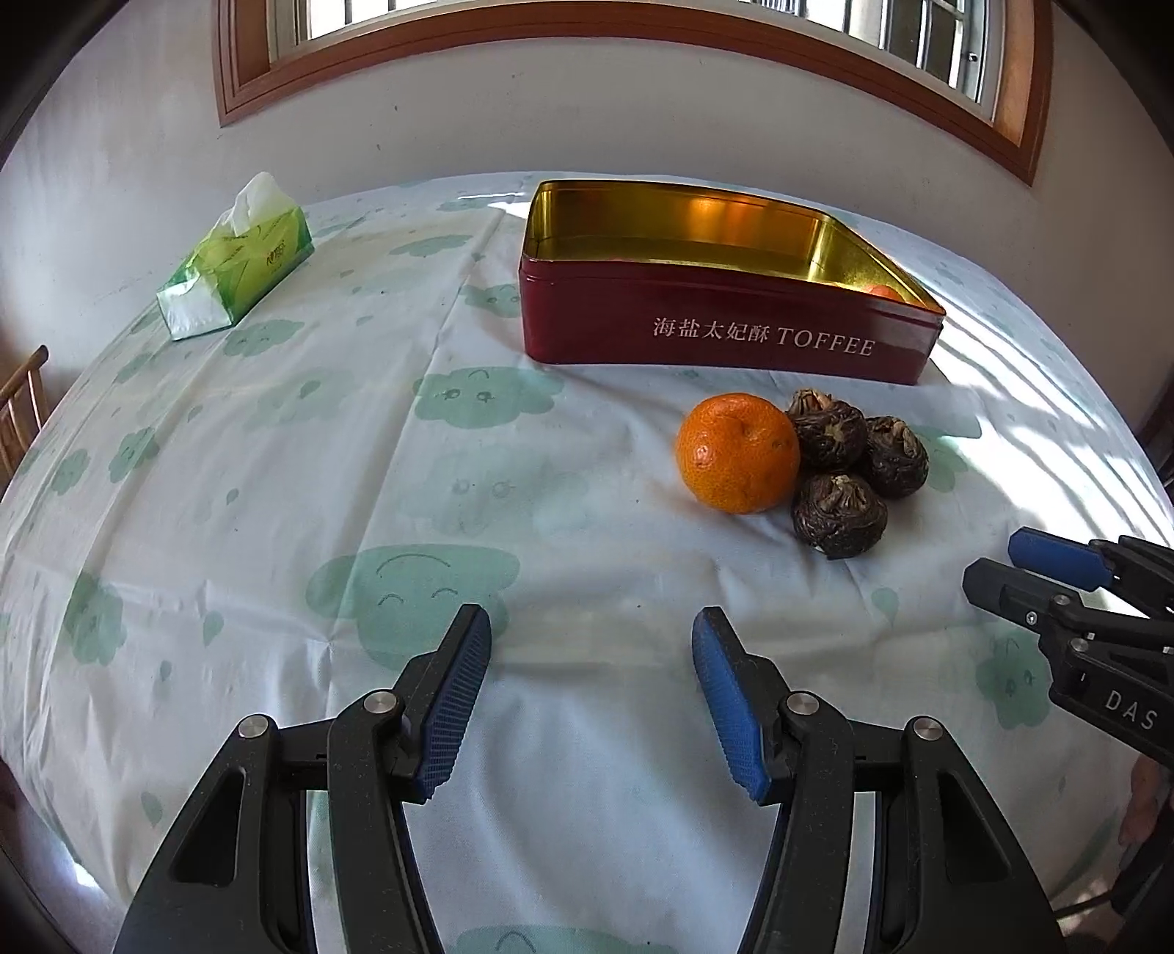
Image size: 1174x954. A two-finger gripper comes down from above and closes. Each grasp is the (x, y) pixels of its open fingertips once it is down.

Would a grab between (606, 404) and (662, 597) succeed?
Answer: No

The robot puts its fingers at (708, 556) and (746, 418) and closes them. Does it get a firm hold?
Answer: Yes

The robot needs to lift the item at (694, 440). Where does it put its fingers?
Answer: [[696, 399], [770, 579]]

